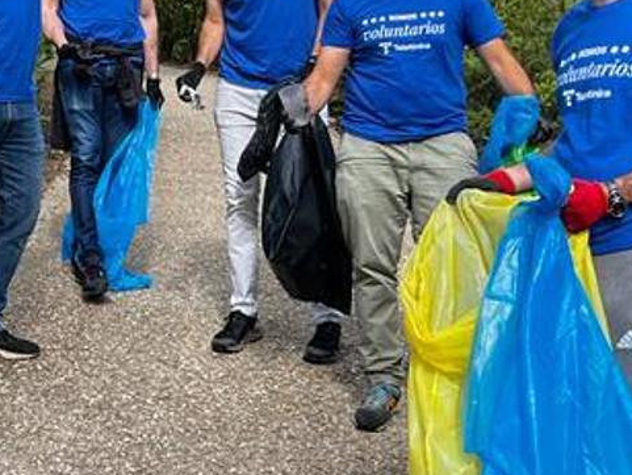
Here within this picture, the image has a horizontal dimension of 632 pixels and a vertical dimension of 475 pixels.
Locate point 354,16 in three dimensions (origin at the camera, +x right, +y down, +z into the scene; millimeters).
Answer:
(135, -785, 4084)

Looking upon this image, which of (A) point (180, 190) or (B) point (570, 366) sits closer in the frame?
(B) point (570, 366)

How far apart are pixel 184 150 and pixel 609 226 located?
7362 mm

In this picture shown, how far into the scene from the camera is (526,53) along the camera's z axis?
8.36m

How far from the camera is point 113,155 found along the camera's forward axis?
543 centimetres

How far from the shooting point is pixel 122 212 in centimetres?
552

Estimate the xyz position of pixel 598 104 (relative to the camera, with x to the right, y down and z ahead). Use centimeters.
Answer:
(66, -31, 275)

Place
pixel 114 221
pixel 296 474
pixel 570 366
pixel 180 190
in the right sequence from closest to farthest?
1. pixel 570 366
2. pixel 296 474
3. pixel 114 221
4. pixel 180 190

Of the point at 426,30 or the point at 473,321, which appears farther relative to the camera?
the point at 426,30

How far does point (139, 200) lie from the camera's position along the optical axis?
18.4 feet

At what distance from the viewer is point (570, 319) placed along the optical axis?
2620 millimetres

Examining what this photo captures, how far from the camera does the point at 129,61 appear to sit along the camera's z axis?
527 cm

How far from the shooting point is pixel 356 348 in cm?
503

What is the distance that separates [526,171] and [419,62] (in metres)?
1.26

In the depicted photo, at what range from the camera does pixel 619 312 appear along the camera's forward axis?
2.75 metres

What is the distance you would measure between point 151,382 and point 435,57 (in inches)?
66.3

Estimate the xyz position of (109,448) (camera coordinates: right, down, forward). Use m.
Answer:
(-0.71, 0.72, 3.98)

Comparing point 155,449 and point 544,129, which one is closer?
point 155,449

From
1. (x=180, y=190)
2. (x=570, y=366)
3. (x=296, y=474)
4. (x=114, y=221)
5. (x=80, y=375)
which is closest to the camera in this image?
(x=570, y=366)

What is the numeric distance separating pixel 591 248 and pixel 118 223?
3.20 meters

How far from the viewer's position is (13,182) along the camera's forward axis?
4.50 metres

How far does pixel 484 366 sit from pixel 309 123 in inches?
71.0

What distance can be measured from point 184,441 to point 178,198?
4.06 meters
